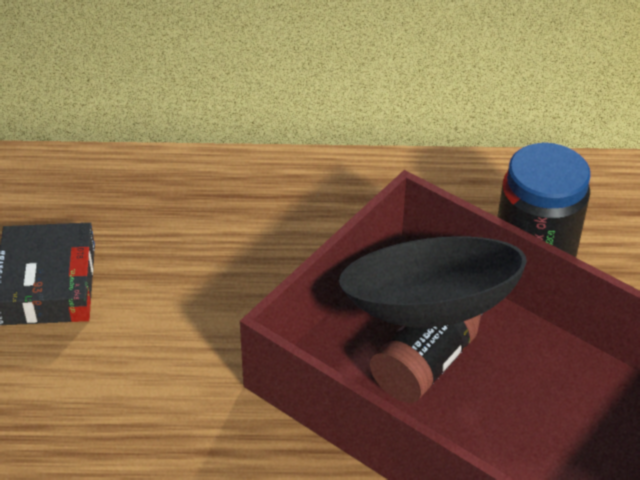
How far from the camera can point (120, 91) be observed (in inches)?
87.85

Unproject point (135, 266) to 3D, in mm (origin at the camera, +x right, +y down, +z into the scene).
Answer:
(-149, 21, 1027)

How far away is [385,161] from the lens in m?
1.118

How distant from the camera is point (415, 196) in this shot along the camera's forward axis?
999 millimetres

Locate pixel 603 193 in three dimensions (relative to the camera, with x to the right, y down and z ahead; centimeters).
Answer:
(24.4, -4.0, 109.1)

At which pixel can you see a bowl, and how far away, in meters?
[434, 280], 0.956 meters

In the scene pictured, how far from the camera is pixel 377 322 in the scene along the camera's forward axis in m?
0.983

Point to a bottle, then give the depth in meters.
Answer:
(419, 357), 0.905 meters

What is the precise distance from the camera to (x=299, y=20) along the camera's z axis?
238.3 centimetres

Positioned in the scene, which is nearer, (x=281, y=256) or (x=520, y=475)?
(x=520, y=475)

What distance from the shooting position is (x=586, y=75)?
7.460 ft

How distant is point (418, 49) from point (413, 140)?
9.98 inches

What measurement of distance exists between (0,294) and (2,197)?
14.2 centimetres

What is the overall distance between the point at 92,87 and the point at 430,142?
60.5cm

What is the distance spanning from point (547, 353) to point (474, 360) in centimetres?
5.7

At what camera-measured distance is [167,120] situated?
217.8 centimetres

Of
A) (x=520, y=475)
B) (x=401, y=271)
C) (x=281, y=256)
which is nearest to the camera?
(x=520, y=475)

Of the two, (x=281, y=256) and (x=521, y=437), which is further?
(x=281, y=256)

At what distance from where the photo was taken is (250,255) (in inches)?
40.80
